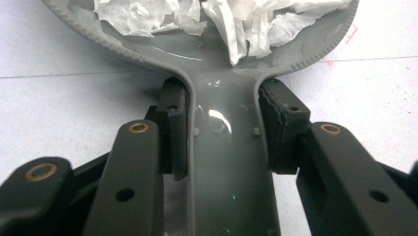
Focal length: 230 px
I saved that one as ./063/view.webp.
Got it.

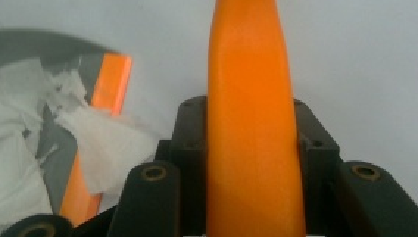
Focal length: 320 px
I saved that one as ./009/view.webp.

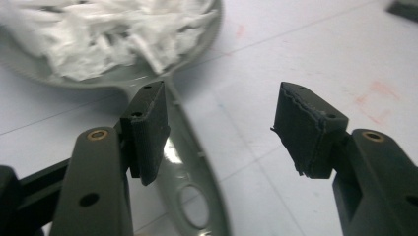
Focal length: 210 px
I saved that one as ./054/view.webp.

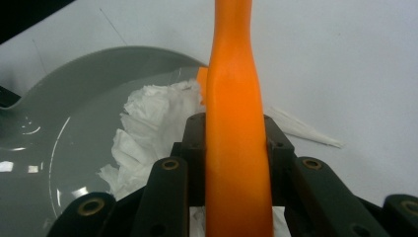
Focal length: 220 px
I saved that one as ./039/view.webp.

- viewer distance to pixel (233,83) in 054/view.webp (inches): 6.9
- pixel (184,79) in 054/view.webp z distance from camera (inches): 6.7
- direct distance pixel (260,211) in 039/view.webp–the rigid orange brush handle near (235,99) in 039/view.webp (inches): 1.7
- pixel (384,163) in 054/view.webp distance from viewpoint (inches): 2.5
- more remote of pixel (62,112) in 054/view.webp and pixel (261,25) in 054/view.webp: pixel (261,25) in 054/view.webp
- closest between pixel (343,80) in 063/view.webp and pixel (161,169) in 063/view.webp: pixel (161,169) in 063/view.webp
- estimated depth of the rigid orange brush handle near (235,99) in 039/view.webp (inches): 3.4
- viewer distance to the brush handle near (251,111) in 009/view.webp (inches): 3.3
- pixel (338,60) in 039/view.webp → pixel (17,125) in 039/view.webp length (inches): 11.0
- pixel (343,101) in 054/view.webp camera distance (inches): 7.3
